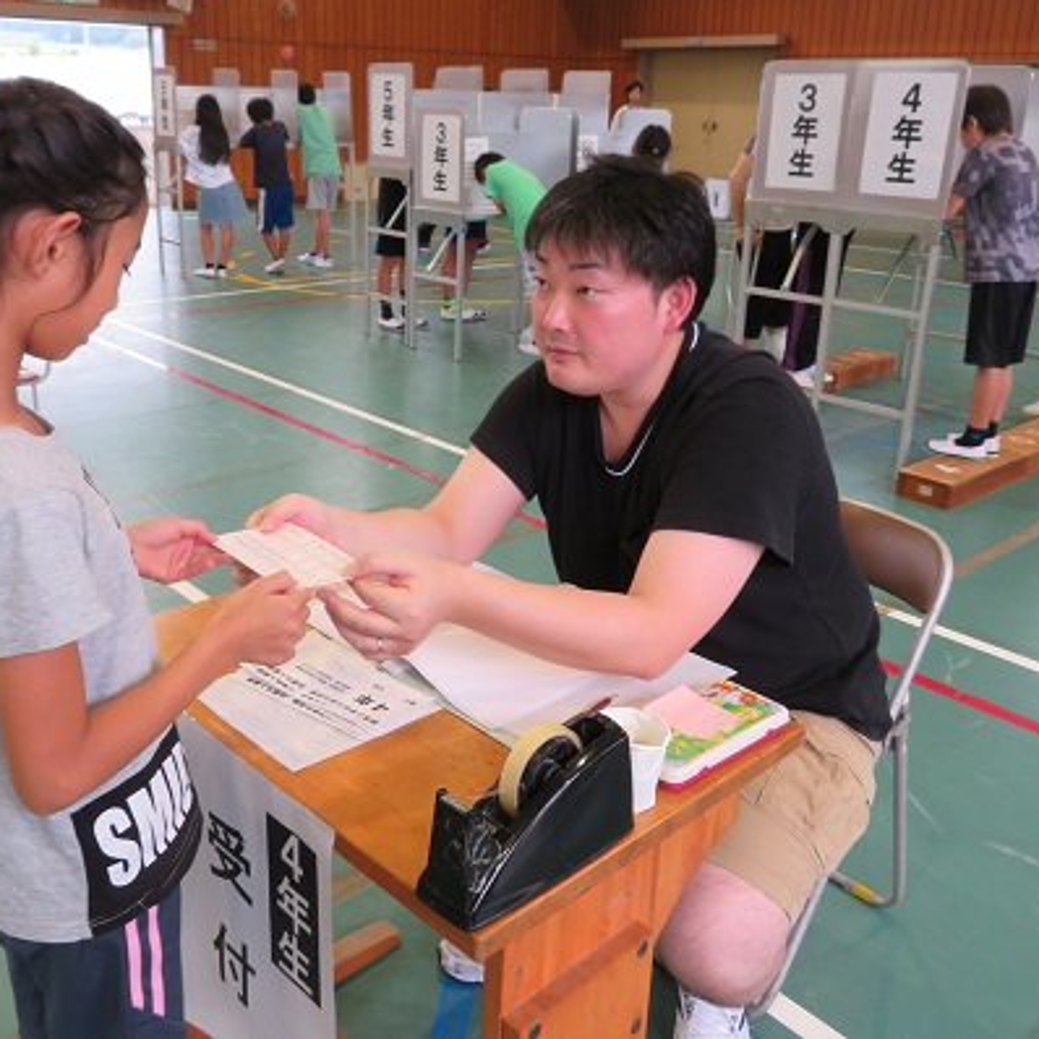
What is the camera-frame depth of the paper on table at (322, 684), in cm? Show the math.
Edges: (201, 694), (443, 706)
True size parallel to the image plane ~ 31.8 cm
Size in the image = sqrt((443 - 201)**2 + (706 - 694)**2) = 242 px
Focal length ~ 1070 px
Depth = focal length * true size / size in the image = 1070 * 31.8 / 242 = 140.6 cm
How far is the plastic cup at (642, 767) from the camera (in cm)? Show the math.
Edges: (615, 706), (646, 812)
True size parallel to the image plane ~ 11.8 cm
Size in the image = sqrt((646 - 615)**2 + (812 - 706)**2) = 110 px
Depth = focal length * true size / size in the image = 1070 * 11.8 / 110 = 114.8 cm
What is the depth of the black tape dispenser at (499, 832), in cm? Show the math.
Edges: (416, 886), (631, 765)
True size parallel to the image plane ~ 23.4 cm
Size in the image = sqrt((631 - 416)**2 + (886 - 765)**2) = 247 px
Depth = focal length * true size / size in the image = 1070 * 23.4 / 247 = 101.4 cm
